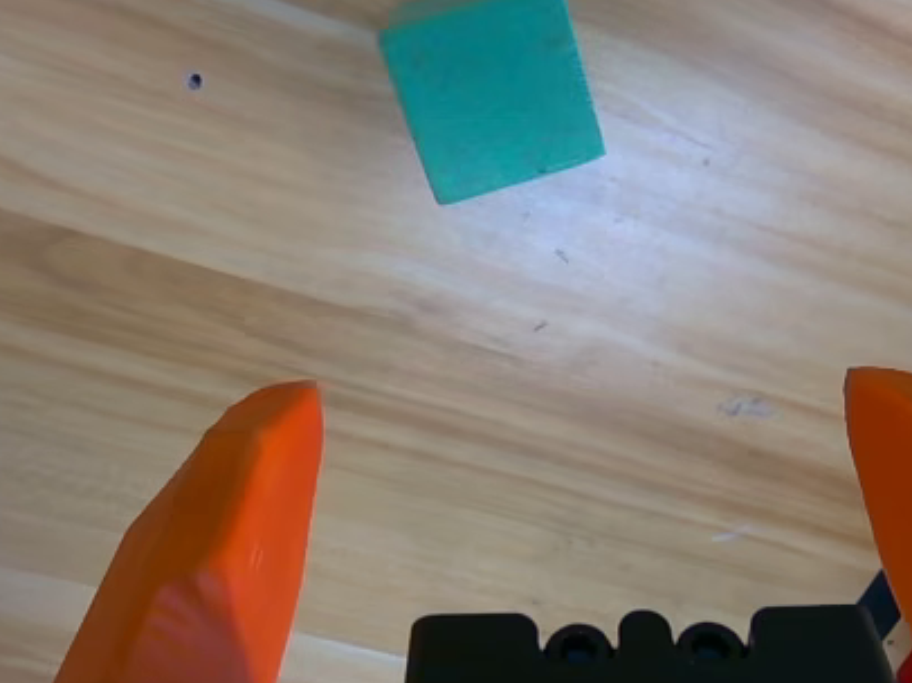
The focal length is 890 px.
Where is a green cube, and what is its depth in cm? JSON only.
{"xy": [488, 79], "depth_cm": 18.8}
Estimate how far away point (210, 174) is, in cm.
24.0
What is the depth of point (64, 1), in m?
0.217
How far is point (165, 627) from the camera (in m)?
0.089
